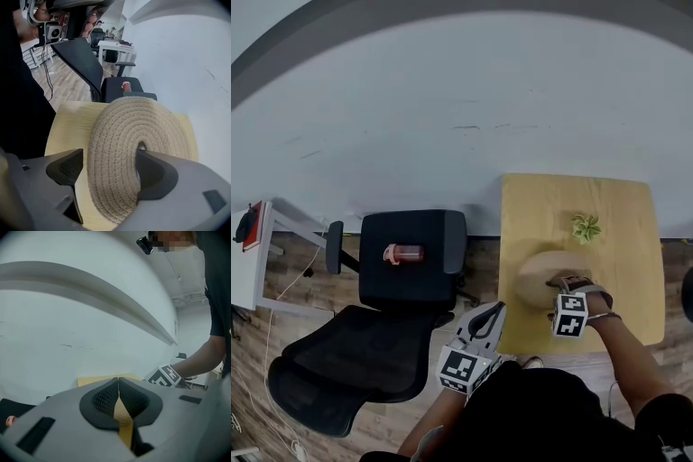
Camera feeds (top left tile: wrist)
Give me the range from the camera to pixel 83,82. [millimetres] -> about 1215 millimetres
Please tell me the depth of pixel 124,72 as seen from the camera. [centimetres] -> about 154.6 centimetres
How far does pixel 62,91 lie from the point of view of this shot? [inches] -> about 41.2 inches
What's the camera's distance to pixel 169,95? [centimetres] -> about 43.8 centimetres
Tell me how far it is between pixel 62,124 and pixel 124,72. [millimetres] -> about 1804 millimetres
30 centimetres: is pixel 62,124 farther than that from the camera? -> no
